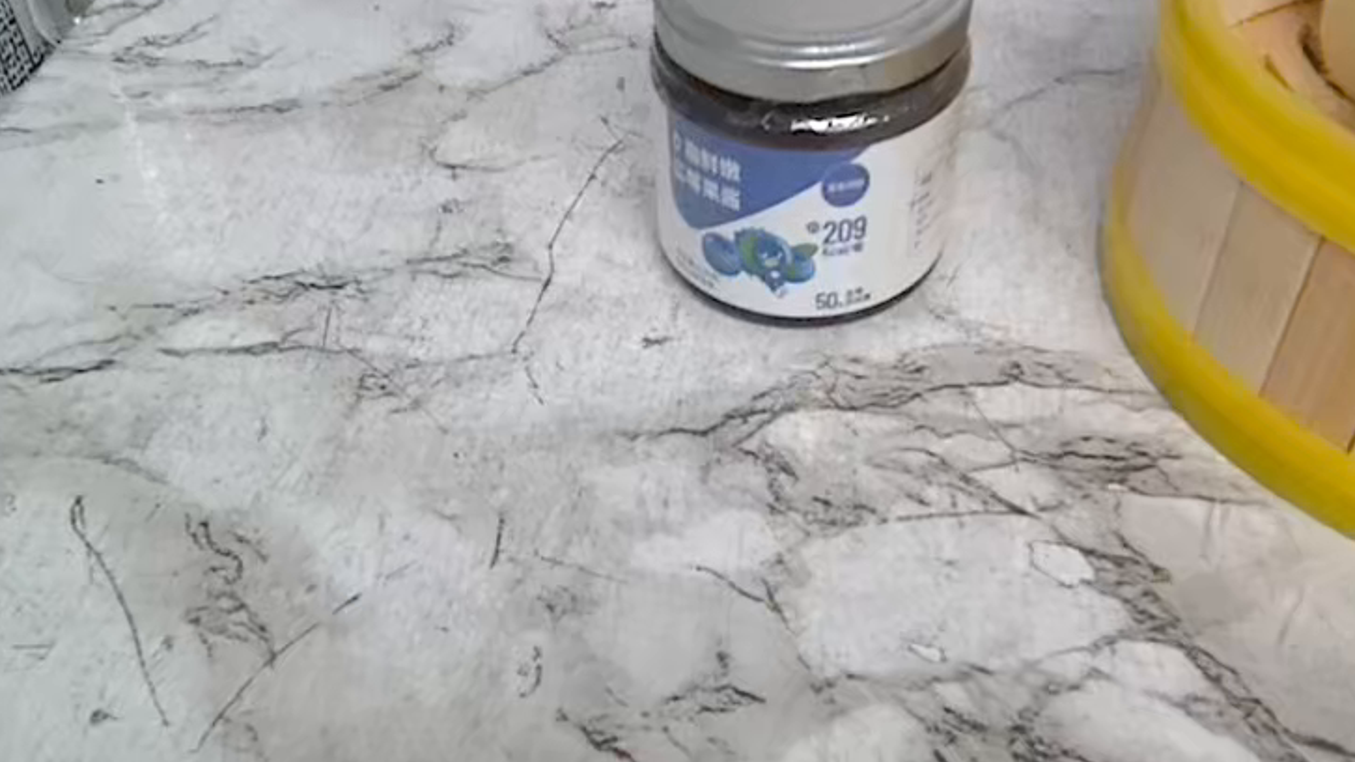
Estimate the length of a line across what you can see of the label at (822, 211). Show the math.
True size ≈ 6.0 cm
Endpoints: (656, 211), (943, 211)
Apparent size = 943 - 656 = 287 px
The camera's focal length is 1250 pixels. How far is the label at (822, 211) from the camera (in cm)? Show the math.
Distance from the camera = focal length × true size / apparent size = 1250 × 6.0 / 287 = 26.1 cm
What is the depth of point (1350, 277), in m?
0.21
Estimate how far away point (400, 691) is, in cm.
21.9
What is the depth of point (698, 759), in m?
0.21
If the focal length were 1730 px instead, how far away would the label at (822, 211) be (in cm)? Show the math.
Distance from the camera = focal length × true size / apparent size = 1730 × 6.0 / 287 = 36.2 cm
